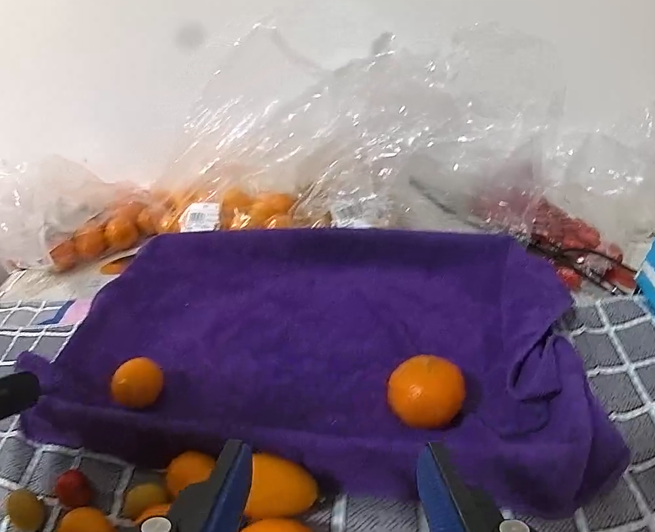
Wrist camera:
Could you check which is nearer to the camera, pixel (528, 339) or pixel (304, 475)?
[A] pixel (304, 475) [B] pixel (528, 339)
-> A
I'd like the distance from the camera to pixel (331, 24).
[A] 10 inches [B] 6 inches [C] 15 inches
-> C
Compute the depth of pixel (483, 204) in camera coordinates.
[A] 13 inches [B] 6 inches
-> A
